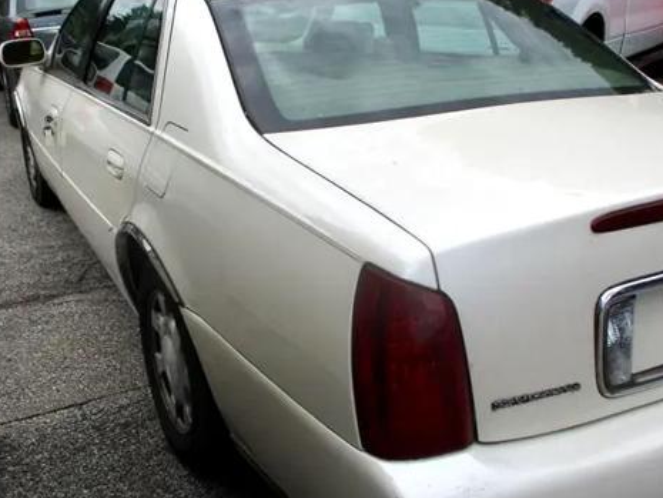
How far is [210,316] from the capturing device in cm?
240

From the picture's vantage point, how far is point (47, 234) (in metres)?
5.50

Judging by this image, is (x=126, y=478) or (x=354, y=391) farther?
(x=126, y=478)

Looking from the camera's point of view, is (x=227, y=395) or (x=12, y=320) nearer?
(x=227, y=395)

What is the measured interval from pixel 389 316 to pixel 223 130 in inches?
36.9

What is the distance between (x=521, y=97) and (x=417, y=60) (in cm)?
37

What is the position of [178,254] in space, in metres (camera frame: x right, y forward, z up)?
(-0.45, 2.58, -0.02)

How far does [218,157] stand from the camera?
2436 millimetres

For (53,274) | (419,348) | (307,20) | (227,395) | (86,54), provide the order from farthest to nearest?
(53,274), (86,54), (307,20), (227,395), (419,348)

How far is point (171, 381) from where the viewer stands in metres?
2.89

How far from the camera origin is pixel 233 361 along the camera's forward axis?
232 cm

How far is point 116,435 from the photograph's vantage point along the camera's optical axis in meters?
3.20

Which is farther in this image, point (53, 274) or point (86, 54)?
point (53, 274)

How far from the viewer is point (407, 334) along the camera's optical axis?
1.79 meters

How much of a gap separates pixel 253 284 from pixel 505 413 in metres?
0.68

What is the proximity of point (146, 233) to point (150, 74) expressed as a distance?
0.61 meters

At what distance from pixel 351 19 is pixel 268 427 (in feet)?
4.74

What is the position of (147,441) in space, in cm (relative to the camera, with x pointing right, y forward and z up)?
(-66, 316, -69)

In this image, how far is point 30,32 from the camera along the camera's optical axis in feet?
26.8

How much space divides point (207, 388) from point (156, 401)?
56 cm

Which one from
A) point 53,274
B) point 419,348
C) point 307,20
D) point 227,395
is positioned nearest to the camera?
point 419,348

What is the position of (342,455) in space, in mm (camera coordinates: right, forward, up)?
(24, 1919, -447)

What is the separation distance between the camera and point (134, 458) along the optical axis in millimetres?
3051
